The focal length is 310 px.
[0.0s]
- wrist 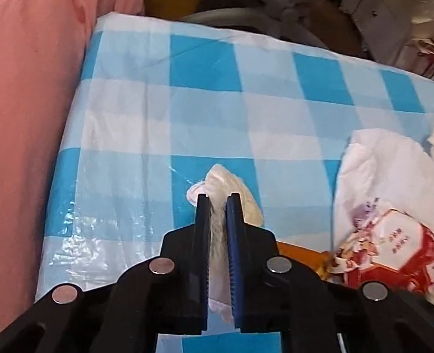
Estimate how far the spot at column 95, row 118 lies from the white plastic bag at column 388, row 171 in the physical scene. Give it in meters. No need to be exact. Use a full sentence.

The estimated distance from the spot at column 95, row 118 to the white plastic bag at column 388, row 171 is 0.21 metres.

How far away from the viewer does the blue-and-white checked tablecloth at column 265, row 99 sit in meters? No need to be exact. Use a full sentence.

The photo places the blue-and-white checked tablecloth at column 265, row 99 at a depth of 0.23 metres.

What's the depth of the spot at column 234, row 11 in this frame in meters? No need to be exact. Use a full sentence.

The distance from the camera to the spot at column 234, row 11 is 0.76 metres.

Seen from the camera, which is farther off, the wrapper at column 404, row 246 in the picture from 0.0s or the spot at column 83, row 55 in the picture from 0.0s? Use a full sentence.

Comparing the spot at column 83, row 55 in the picture from 0.0s and the wrapper at column 404, row 246 in the picture from 0.0s, the more distant object is the spot at column 83, row 55 in the picture from 0.0s.

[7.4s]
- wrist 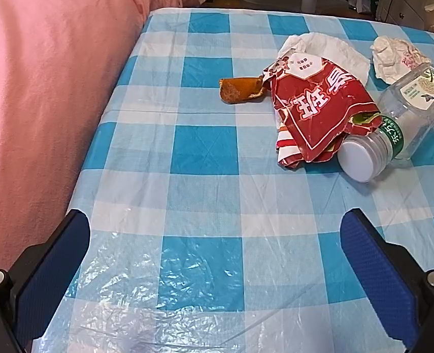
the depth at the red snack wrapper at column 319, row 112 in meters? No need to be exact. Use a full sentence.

Relative to the camera, the red snack wrapper at column 319, row 112 sits at a depth of 0.25 metres.

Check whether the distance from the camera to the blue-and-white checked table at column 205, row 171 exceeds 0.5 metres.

nope

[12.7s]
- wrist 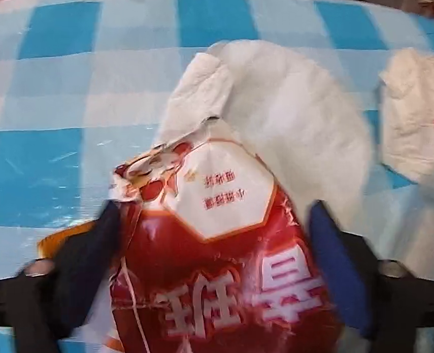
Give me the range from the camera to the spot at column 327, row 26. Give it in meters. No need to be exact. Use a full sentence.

By my estimate, the spot at column 327, row 26 is 0.21 metres from the camera.

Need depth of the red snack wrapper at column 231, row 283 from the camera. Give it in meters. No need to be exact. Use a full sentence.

The red snack wrapper at column 231, row 283 has a depth from the camera of 0.10 metres.

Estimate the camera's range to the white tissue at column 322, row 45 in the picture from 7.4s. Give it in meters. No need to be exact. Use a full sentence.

Seen from the camera, the white tissue at column 322, row 45 in the picture from 7.4s lies at a depth of 0.34 metres.

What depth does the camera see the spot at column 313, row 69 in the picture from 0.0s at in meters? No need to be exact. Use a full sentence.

Seen from the camera, the spot at column 313, row 69 in the picture from 0.0s lies at a depth of 0.26 metres.

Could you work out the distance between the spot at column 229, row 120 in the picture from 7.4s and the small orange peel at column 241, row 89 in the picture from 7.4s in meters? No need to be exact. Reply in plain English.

Straight-line distance, the spot at column 229, row 120 in the picture from 7.4s to the small orange peel at column 241, row 89 in the picture from 7.4s: 0.03 metres.

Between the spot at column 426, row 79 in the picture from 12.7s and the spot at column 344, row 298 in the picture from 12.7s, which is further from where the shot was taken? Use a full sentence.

From the camera's viewpoint, the farther of the spot at column 344, row 298 in the picture from 12.7s and the spot at column 426, row 79 in the picture from 12.7s is the spot at column 426, row 79 in the picture from 12.7s.

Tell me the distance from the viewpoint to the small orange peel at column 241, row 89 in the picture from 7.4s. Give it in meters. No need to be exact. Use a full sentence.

The small orange peel at column 241, row 89 in the picture from 7.4s appears at a camera distance of 0.29 metres.

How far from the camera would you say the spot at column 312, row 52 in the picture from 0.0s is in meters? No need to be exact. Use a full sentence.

Along the camera's viewing axis, the spot at column 312, row 52 in the picture from 0.0s is 0.28 metres out.

